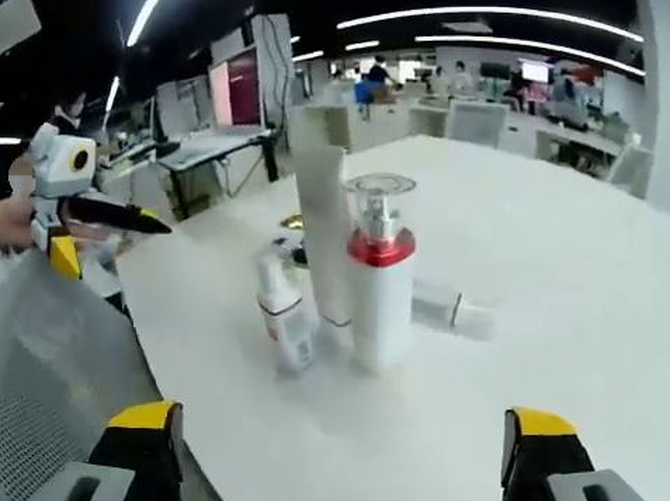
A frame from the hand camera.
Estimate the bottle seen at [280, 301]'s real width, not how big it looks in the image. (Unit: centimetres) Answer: 3 cm
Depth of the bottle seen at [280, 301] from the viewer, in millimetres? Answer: 211 mm
